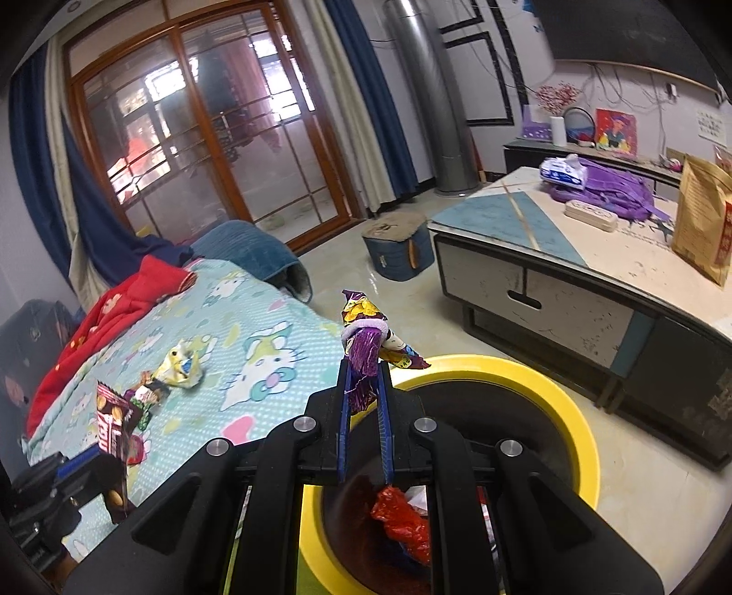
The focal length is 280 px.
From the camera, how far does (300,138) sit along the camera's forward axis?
6.027 feet

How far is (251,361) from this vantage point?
0.29 m

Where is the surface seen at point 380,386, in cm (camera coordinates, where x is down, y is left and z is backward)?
(3.2, -0.6, -10.2)

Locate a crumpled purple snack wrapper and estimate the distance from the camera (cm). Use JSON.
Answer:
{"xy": [364, 341], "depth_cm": 12.0}

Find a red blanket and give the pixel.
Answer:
(105,316)

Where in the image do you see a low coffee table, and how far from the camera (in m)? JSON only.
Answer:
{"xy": [572, 279], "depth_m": 0.474}

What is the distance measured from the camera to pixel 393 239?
1229 millimetres

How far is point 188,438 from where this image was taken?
211mm

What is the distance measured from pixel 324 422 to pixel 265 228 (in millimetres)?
2091

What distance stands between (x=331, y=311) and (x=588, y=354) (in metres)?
1.09

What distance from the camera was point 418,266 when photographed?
132.8 cm

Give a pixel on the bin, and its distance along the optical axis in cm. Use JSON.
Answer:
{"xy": [581, 440], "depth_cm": 16.2}

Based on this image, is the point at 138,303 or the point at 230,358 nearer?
the point at 230,358

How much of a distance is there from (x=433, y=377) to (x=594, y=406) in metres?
0.69

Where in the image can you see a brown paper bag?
[702,224]

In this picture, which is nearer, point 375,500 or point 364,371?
point 364,371

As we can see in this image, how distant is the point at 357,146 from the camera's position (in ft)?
5.93

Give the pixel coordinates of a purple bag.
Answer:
(604, 188)

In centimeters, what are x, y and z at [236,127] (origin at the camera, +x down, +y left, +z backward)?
(-121.2, 89.1, -154.1)

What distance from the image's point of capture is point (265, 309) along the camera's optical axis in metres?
0.37

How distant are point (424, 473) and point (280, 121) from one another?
87.25 inches

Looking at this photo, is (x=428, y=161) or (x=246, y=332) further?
(x=428, y=161)

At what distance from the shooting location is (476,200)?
32.24 inches
